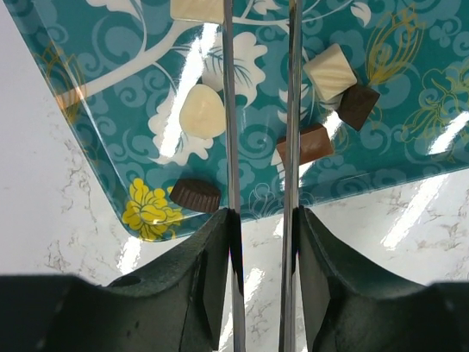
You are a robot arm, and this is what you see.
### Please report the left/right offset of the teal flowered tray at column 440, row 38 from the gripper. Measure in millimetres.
right 115

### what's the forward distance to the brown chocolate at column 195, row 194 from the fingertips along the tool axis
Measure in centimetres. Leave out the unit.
6.0

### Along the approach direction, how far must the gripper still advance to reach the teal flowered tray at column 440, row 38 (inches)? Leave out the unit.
5.0

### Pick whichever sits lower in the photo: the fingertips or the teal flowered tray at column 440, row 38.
the fingertips

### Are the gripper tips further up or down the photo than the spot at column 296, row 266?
up

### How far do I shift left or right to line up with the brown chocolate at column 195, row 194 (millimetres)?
left 48

